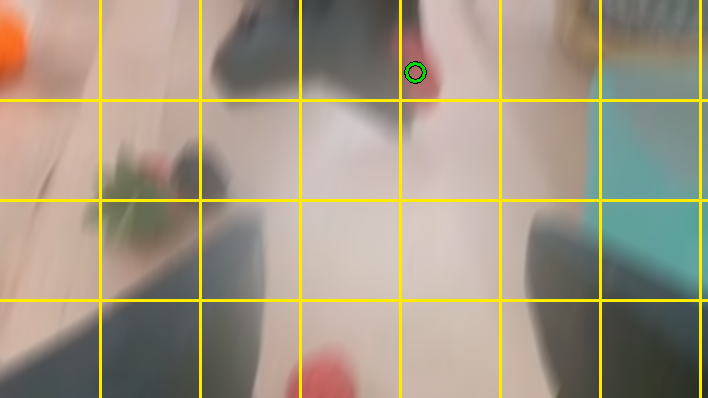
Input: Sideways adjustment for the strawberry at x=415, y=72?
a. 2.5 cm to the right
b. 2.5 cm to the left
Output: a
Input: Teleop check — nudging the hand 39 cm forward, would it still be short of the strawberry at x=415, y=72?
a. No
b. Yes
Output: a
